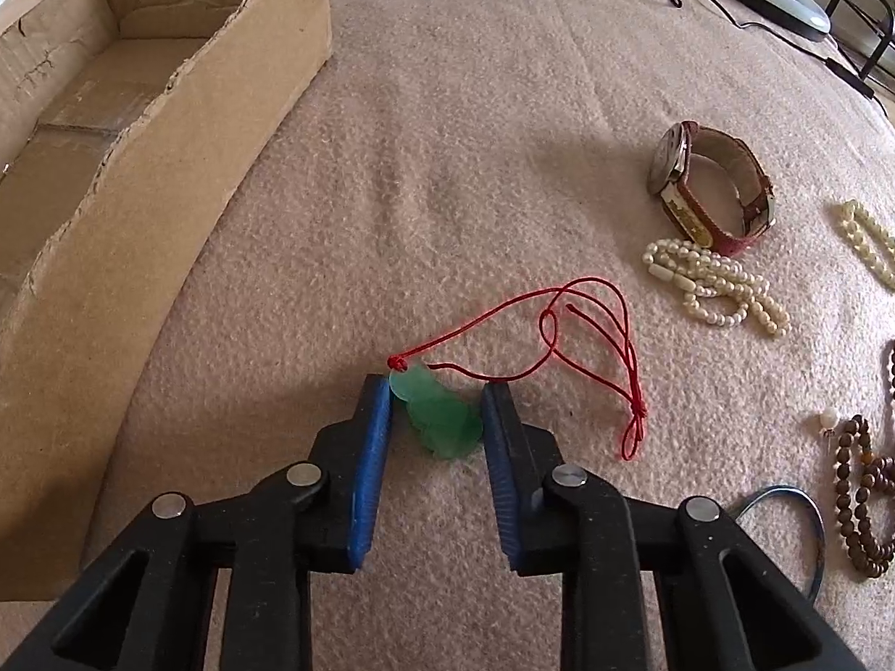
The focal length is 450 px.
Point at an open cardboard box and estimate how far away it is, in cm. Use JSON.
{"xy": [68, 225], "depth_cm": 6.8}
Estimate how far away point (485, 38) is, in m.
0.206
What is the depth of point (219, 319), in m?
0.128
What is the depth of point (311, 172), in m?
0.156
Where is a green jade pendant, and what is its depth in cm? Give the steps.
Position in the image: (440, 414)
Edges: (413, 364), (468, 455)
Size in the image = √((468 − 413)² + (455 − 364)²) = 106 px
Physical size ≈ 2.9 cm
Depth = focal length × physical size / size in the image = 450 × 2.9 / 106 = 12.3 cm
